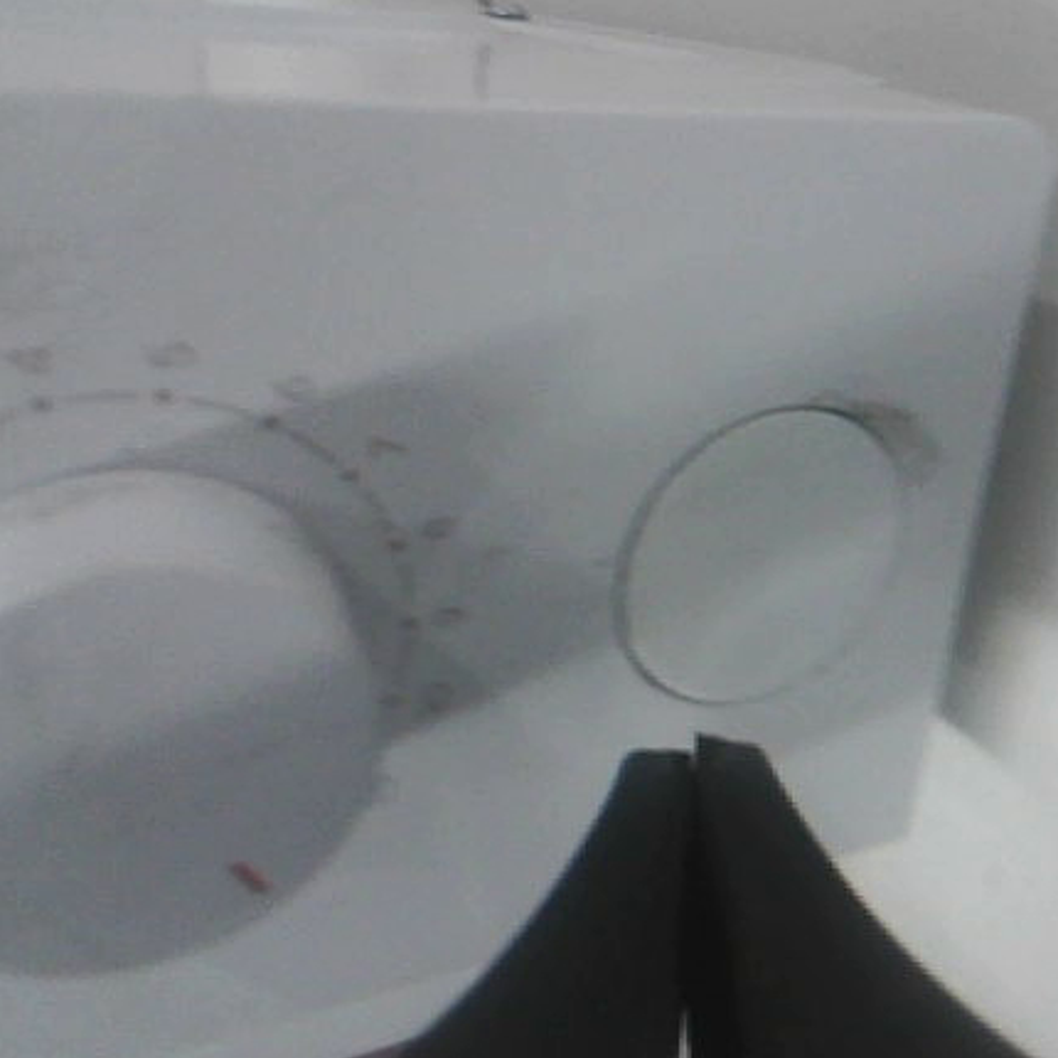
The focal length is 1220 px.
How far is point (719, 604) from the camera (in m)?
0.134
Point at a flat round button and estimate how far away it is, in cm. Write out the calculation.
Pixel: (759, 552)
Endpoints: (677, 698), (838, 409)
Size in the image = √((838 − 677)² + (698 − 409)²) = 331 px
Physical size ≈ 3.7 cm
Distance from the camera = focal length × physical size ÷ size in the image = 1220 × 3.7 ÷ 331 = 13.6 cm
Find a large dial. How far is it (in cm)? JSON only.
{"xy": [107, 717], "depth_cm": 9.2}
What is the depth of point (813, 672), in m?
0.145
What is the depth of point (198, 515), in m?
0.096
